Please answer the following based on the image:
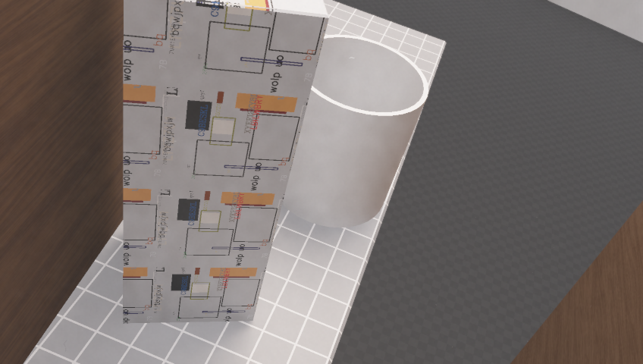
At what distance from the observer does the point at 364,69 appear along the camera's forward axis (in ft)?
1.40

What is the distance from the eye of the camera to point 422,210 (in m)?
1.60

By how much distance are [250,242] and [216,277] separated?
0.03 metres

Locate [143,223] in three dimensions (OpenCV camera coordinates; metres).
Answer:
(-0.081, 0.019, 0.280)

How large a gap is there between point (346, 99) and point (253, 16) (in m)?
0.23

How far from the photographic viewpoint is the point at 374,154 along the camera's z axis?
376mm

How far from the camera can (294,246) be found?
0.40 m

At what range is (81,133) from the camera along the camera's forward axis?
0.934ft

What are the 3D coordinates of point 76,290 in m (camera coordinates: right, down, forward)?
(-0.135, 0.060, 0.340)

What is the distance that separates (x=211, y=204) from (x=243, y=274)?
5.6 cm

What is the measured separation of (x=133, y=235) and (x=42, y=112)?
0.07 meters

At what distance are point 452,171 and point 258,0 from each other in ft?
5.17

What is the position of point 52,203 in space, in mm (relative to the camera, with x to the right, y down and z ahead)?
(-122, 10, 279)

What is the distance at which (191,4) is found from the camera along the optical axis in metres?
0.21

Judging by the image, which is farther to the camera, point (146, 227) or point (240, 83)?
point (146, 227)

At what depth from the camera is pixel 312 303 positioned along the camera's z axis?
0.37 m

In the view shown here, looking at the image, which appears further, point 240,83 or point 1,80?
point 240,83

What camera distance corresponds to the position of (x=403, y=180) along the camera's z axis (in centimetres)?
166.9

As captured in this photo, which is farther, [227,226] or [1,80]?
[227,226]

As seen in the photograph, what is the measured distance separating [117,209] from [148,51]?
0.17 m

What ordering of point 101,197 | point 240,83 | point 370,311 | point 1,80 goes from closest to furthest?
point 1,80 → point 240,83 → point 101,197 → point 370,311

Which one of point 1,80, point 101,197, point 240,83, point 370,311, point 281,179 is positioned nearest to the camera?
point 1,80

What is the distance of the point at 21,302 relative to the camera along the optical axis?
0.920 feet
